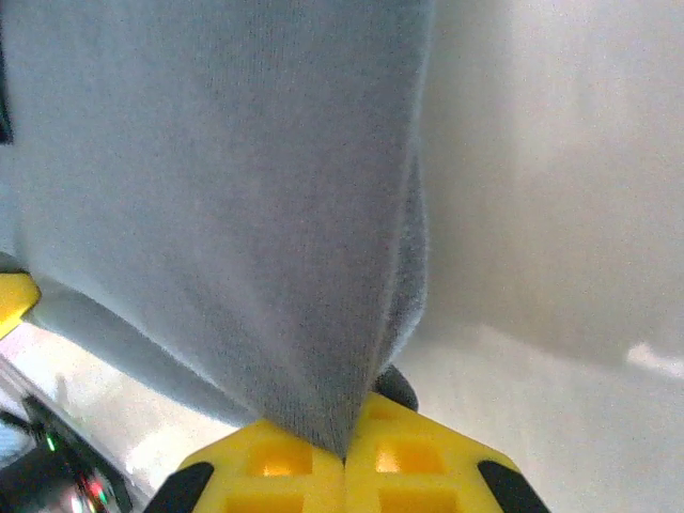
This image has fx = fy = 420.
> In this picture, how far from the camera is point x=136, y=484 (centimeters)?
35.2cm
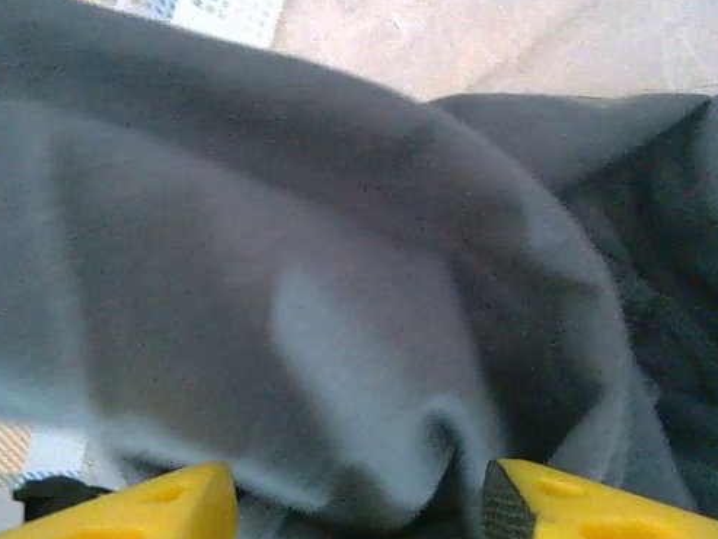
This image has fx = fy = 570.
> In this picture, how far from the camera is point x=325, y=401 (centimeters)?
10.3cm
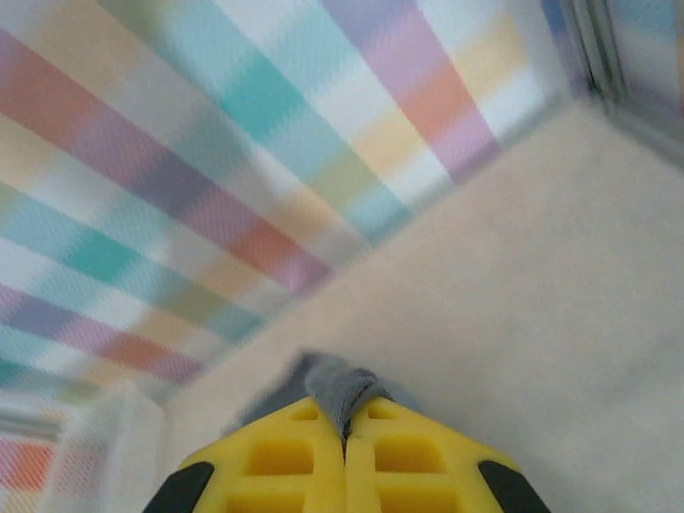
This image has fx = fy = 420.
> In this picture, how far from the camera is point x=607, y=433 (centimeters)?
39.2cm
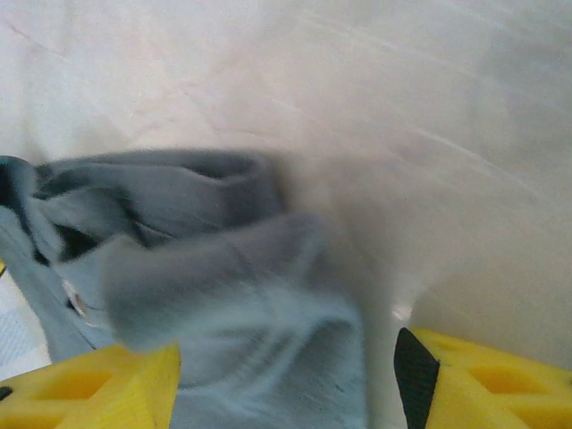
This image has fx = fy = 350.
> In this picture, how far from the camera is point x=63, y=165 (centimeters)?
18.1cm
